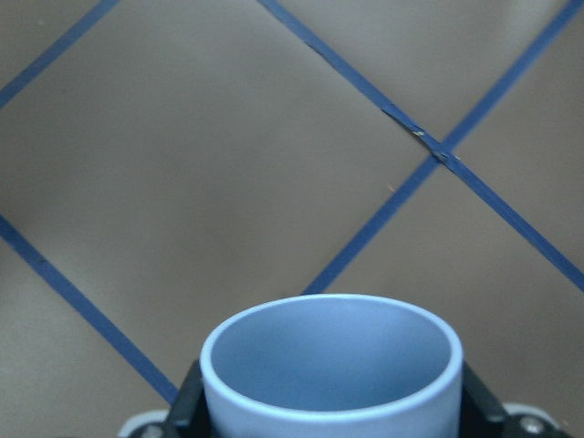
the point at [29, 69] camera depth: 0.29 m.
distance from the point at [562, 325] to the point at [156, 347]: 0.27 m.
estimated 3D distance, the point at [260, 134] to the point at [324, 60]: 0.07 m.
measured depth of the point at [562, 325]: 0.29 m.
the point at [201, 119] ↔ the point at [29, 69] distance: 0.12 m.
the point at [324, 60] depth: 0.30 m.
